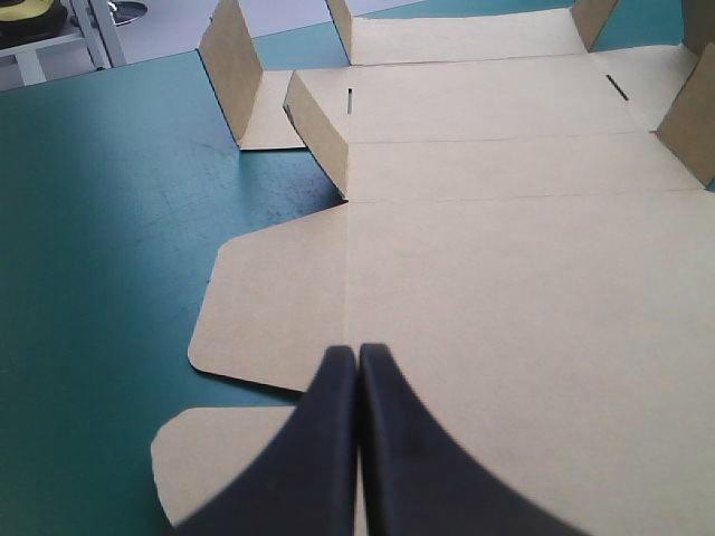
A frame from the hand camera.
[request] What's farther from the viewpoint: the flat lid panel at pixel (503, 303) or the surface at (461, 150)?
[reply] surface at (461, 150)
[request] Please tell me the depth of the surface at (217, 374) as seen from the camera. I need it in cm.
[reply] 32.4
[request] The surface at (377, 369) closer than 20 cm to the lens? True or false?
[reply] true
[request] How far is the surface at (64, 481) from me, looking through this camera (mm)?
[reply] 280
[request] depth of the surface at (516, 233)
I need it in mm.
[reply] 403
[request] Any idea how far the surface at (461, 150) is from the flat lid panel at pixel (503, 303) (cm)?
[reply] 18.5
